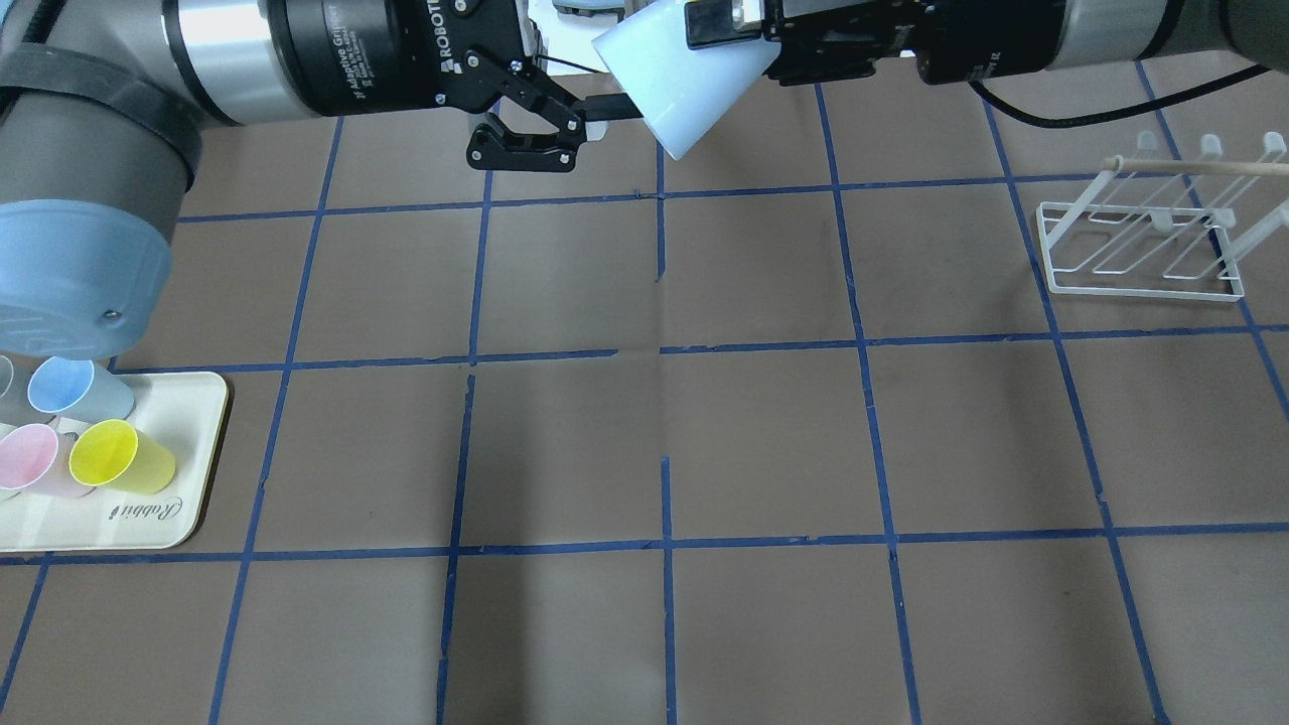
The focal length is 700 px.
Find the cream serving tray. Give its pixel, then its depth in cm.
(185, 412), 87.9 cm
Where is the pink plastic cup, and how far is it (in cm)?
(28, 452), 82.1 cm
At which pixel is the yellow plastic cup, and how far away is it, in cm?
(116, 455), 82.7 cm
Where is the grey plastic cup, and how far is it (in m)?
(17, 408), 0.836 m
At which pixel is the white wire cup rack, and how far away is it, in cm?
(1180, 238), 89.0 cm
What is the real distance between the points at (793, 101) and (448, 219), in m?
0.529
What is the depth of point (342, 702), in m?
0.738
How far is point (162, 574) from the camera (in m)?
0.801
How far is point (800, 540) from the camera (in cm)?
77.7
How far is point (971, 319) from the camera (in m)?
0.875
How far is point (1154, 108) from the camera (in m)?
0.995
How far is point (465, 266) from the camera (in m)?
0.950
